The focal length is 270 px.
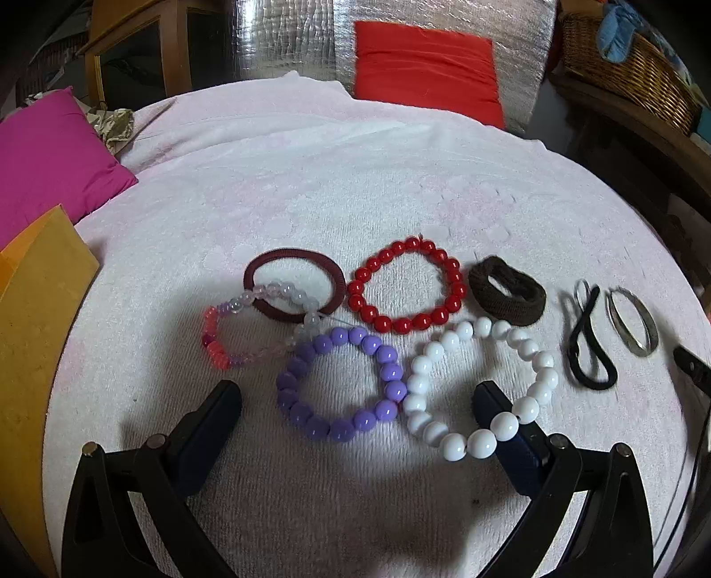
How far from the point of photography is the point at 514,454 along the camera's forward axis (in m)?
0.067

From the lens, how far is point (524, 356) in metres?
0.108

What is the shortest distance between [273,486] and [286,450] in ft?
0.052

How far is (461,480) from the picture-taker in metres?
0.083

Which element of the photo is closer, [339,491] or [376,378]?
[339,491]

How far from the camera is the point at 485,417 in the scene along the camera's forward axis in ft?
0.295

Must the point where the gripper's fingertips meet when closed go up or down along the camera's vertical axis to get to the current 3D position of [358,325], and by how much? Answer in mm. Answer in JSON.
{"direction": "up", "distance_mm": 25}

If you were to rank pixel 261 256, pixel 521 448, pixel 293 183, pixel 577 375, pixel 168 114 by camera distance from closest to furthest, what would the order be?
pixel 521 448 < pixel 577 375 < pixel 261 256 < pixel 293 183 < pixel 168 114

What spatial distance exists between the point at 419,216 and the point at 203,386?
0.165m

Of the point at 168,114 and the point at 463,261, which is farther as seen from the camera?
the point at 168,114

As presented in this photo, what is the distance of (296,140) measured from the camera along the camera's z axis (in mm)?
293

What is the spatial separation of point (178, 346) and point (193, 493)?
0.076 meters

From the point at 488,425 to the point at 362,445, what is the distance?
4.8cm

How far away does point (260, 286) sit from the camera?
0.453ft

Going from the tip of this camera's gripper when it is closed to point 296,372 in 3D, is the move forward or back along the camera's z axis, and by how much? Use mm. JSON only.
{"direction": "back", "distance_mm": 20}

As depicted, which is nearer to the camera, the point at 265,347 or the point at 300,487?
the point at 300,487

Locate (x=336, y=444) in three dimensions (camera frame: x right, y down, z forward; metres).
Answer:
(-0.007, 0.053, 0.094)

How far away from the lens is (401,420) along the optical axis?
100 mm

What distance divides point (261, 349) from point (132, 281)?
0.370ft

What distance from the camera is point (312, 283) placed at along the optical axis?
141 millimetres

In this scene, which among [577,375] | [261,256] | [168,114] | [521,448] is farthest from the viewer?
[168,114]

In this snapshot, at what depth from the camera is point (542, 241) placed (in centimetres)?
17.2

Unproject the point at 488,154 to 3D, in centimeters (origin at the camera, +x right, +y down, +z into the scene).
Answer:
(17.9, -20.2, 29.5)

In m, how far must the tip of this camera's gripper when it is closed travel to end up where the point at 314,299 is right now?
0.043

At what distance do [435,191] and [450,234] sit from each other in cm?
5.7

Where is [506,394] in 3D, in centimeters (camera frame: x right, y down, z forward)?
(6.8, 4.0, 10.4)

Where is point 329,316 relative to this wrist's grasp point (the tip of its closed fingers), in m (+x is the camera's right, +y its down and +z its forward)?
(-0.012, -0.029, 0.000)
